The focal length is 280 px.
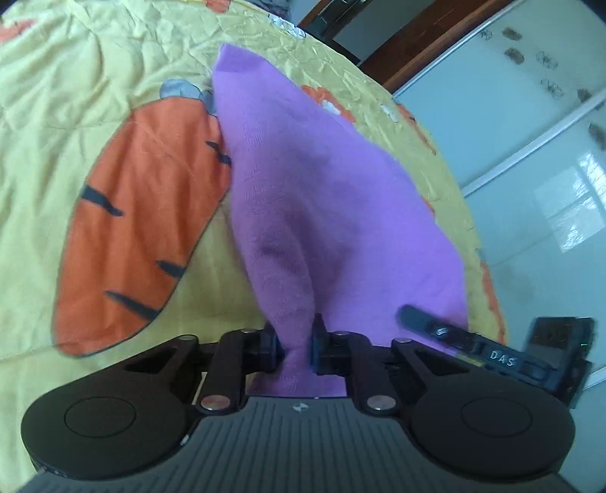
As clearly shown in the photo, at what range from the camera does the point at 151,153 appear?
0.501 feet

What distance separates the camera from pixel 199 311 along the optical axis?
0.446 feet

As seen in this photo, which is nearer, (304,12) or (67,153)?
(67,153)

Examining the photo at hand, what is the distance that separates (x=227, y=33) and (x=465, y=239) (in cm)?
54.0

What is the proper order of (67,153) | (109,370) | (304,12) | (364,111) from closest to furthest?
(109,370), (67,153), (364,111), (304,12)

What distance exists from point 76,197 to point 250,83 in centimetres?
17.7

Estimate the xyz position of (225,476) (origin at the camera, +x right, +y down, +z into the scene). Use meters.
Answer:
(-0.014, 0.041, 0.039)

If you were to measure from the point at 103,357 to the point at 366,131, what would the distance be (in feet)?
1.373

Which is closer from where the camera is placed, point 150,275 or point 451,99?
point 150,275

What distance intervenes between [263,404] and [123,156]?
158 mm

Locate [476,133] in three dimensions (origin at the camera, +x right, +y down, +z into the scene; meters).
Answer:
(0.699, -0.479, 0.878)

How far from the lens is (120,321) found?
10.8 cm

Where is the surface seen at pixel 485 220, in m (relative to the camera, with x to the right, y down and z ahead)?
(0.624, -0.115, 0.793)

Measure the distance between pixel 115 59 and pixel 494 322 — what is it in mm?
639

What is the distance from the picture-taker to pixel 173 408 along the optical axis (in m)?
0.055

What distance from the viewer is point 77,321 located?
94mm

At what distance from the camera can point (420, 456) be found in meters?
0.042

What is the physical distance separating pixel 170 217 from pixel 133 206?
2.3 centimetres

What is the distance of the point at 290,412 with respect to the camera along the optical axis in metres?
0.059

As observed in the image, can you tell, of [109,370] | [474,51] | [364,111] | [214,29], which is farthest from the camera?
[474,51]

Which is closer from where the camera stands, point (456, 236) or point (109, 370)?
point (109, 370)

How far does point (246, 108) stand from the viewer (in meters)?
0.198

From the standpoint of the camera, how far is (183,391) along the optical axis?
0.236ft
